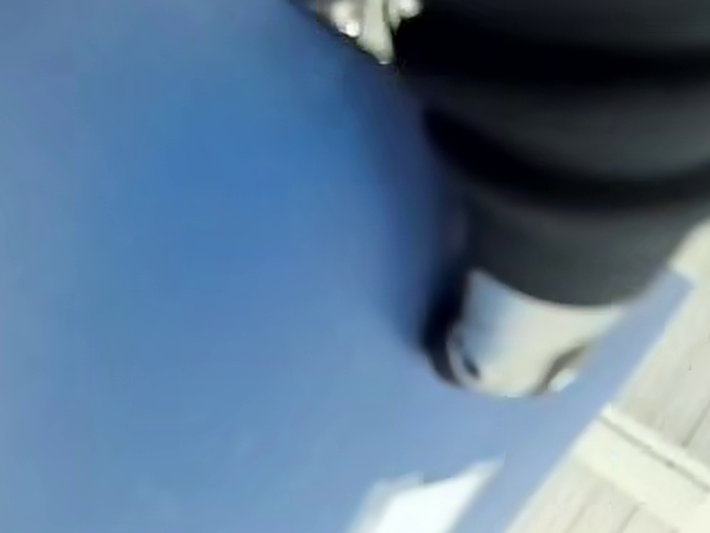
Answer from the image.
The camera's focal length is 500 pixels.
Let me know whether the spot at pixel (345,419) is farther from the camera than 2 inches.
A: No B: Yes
B: Yes
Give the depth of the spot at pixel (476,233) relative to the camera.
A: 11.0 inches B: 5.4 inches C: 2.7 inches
C: 2.7 inches
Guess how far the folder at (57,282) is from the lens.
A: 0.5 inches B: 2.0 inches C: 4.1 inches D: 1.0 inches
B: 2.0 inches
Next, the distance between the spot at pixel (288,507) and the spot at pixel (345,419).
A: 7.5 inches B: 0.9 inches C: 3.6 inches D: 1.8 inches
B: 0.9 inches
